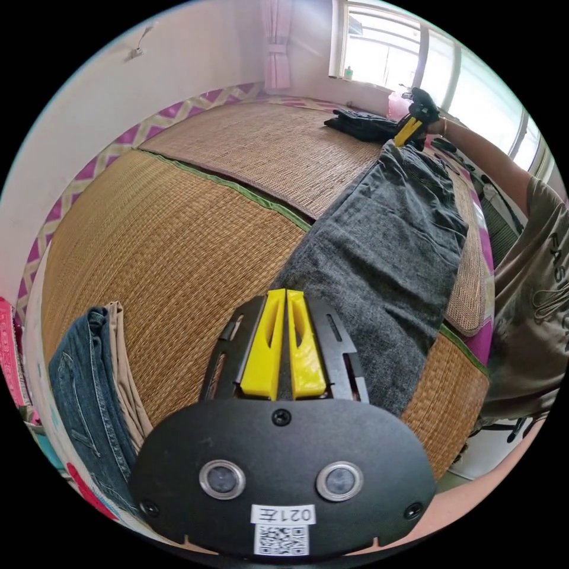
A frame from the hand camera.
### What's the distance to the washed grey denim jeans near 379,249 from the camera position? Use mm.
I'd say 286 millimetres.

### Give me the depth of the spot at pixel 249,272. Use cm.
Maybe 27 centimetres.

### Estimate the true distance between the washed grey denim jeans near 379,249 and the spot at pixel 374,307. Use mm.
I get 118 millimetres.

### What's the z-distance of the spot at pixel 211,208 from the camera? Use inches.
13 inches or so.

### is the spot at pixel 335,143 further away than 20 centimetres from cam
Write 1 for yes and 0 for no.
1

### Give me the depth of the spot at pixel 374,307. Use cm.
It's about 25 centimetres away.

